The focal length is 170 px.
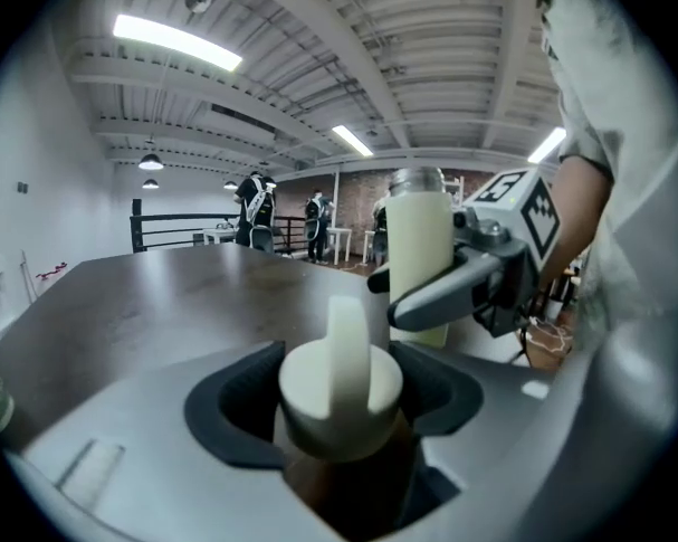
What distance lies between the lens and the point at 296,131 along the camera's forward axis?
266.1 centimetres

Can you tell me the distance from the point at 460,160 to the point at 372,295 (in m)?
4.222

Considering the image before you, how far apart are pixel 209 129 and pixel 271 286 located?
4.612 metres

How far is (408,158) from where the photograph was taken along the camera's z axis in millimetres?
3293

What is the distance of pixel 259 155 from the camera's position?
12.502 feet

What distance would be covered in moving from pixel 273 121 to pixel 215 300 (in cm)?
340.9

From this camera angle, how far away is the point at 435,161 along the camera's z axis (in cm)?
302.5

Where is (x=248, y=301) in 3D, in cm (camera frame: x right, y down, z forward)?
(-16.6, 5.7, 28.5)

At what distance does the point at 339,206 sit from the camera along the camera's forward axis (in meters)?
4.465

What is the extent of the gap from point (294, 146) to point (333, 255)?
110.25 inches

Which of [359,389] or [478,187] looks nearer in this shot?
[359,389]

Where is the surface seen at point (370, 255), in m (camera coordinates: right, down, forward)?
(0.769, -0.382, 4.077)

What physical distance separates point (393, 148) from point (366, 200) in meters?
1.453

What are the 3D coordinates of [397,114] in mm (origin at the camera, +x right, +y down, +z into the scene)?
(948, -2471, 1991)

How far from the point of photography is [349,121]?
258.4 cm

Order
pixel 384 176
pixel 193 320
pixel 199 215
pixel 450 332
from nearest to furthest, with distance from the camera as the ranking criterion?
pixel 193 320 < pixel 450 332 < pixel 199 215 < pixel 384 176

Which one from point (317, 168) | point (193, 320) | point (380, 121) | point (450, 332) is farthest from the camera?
point (317, 168)

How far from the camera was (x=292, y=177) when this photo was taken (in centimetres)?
495.5

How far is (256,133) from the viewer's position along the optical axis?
99.89 inches

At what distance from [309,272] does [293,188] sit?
5463 mm

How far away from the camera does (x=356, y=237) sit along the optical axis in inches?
172.40

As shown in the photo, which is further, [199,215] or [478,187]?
[478,187]

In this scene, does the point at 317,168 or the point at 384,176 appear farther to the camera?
the point at 317,168
